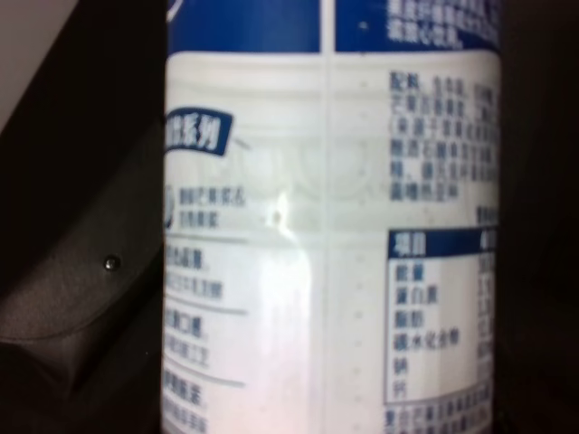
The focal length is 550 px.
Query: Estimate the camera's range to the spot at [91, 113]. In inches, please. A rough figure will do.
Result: 16 inches.
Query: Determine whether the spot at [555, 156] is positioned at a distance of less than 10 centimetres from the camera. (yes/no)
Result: No.
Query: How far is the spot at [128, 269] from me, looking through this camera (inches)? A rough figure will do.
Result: 13 inches.
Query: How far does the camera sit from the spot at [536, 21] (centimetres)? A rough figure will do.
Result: 32 centimetres.
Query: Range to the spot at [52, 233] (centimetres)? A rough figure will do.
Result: 37 centimetres.
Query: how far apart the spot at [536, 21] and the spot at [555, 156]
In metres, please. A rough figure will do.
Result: 0.08 metres.
